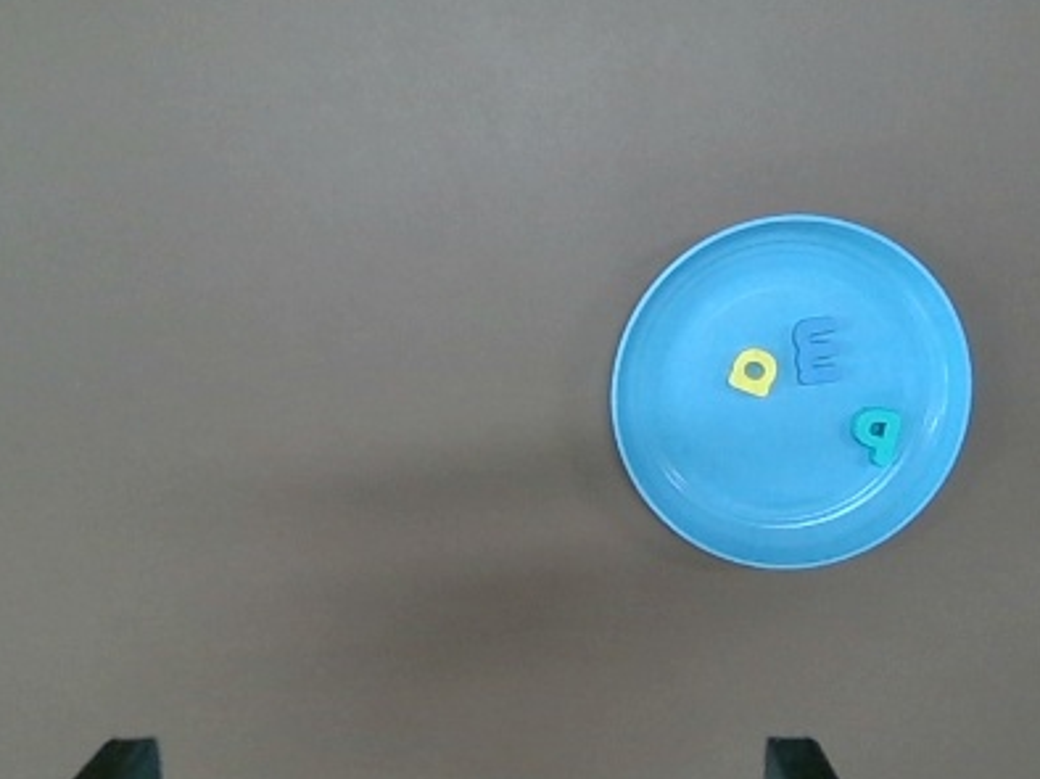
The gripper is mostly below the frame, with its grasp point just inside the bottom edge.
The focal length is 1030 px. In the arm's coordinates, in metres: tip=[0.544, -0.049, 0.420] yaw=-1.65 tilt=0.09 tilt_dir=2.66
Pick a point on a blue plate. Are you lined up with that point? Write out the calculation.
Blue plate: at (790, 386)
Spot straight below the gripper: (539, 354)
Offset right in the picture ≈ 0.141 m
Offset up in the picture ≈ -0.020 m
Picture right, in the arm's axes = (cos(yaw), sin(yaw)) = (cos(-1.65), sin(-1.65)) = (-0.079, -0.997)
Picture up, in the arm's axes = (-sin(yaw), cos(yaw)) = (0.997, -0.079)
Move = offset right × picture right + offset up × picture up = 0.141 × (-0.079, -0.997) + (-0.020) × (0.997, -0.079) = (-0.031, -0.139) m
Target = tip + move = (0.544, -0.049) + (-0.031, -0.139) = (0.513, -0.188) m
Distance to move = √((-0.031)² + (-0.139)²) = 0.142 m
Lined up (within 0.02 m)? 0.142 ≥ 0.02, so no
